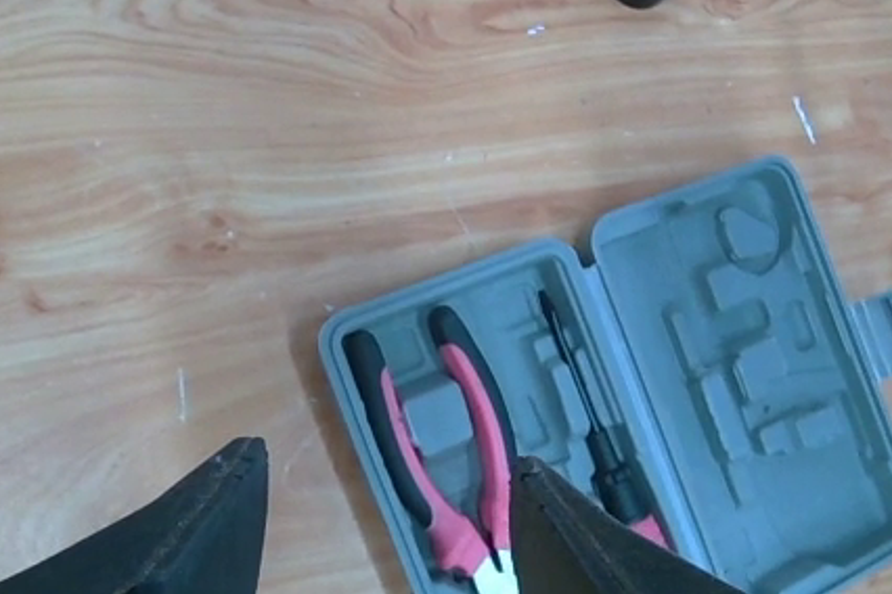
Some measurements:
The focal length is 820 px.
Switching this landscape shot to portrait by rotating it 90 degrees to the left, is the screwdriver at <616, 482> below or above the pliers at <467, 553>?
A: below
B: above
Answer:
B
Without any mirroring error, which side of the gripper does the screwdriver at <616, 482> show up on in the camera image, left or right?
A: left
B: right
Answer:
B
